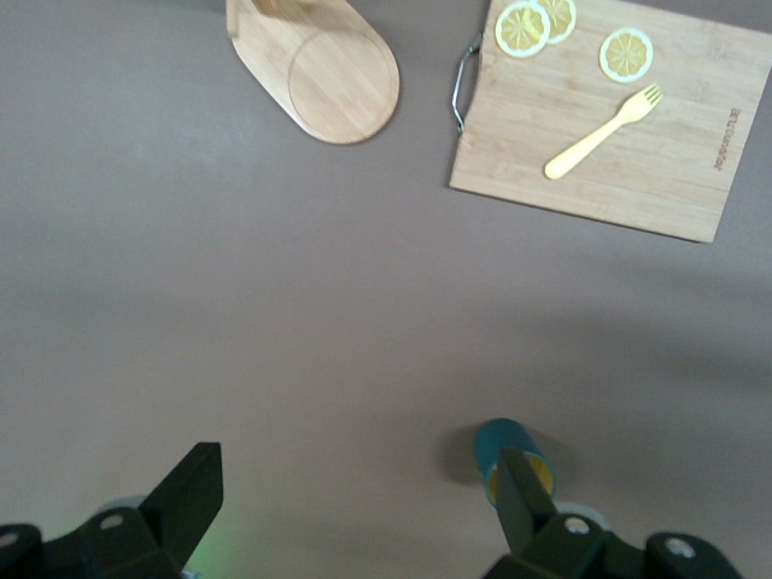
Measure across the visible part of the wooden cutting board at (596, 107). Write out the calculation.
Actual size: about 32.7 cm
Opposite edges: (477, 81), (745, 141)
Size in pixels = sqrt((745 - 477)^2 + (141 - 81)^2) = 275 px
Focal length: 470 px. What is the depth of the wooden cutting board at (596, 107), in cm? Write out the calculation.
Depth = focal length * actual size / size in pixels = 470 * 32.7 / 275 = 55.9 cm
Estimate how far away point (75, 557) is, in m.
0.099
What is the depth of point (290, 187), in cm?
57.0
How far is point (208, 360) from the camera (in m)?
0.607
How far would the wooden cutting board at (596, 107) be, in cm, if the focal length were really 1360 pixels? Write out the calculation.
Depth = focal length * actual size / size in pixels = 1360 * 32.7 / 275 = 161.7 cm
